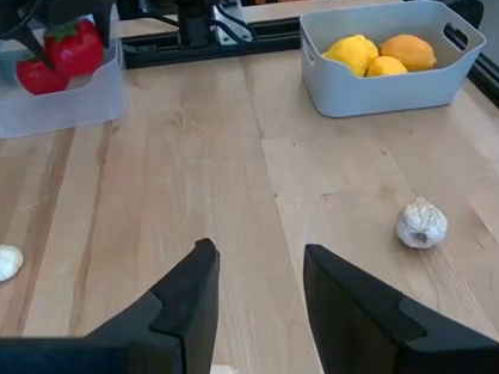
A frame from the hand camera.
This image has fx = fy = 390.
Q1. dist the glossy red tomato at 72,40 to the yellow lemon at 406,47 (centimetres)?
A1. 41.6 centimeters

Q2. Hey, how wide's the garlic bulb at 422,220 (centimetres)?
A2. 3.9 centimeters

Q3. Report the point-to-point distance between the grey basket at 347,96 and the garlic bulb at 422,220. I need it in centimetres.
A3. 19.0 centimeters

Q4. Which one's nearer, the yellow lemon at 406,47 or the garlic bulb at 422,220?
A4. the garlic bulb

